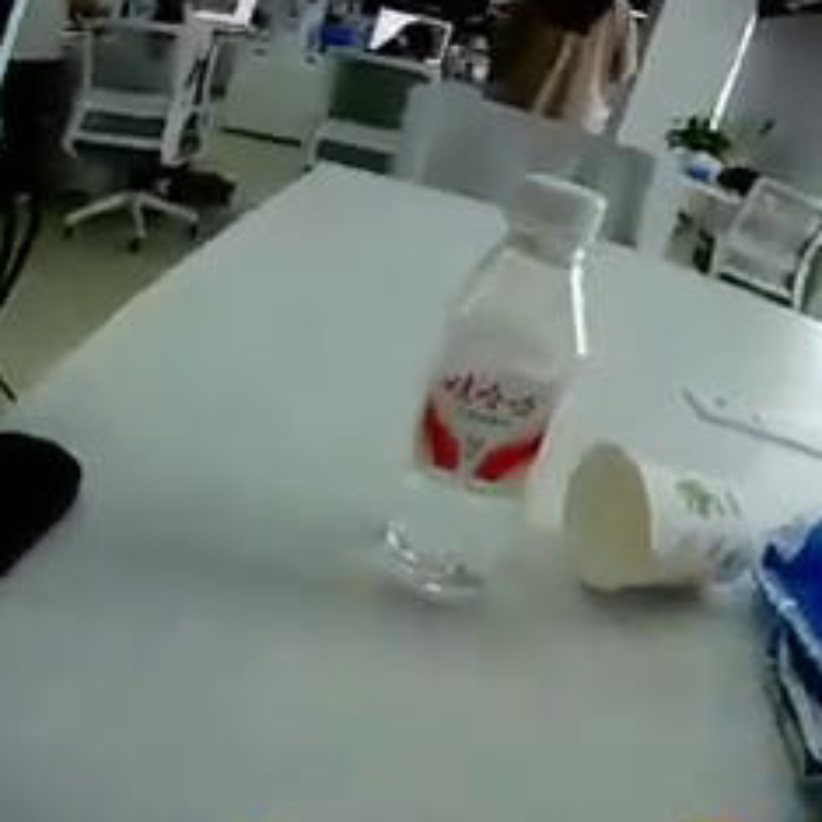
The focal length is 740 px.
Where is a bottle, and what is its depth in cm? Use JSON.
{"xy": [512, 348], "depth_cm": 25.4}
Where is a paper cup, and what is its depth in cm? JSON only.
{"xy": [645, 522], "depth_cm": 31.9}
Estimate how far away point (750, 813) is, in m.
0.26
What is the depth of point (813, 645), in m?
0.34
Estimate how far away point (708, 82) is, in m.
4.92
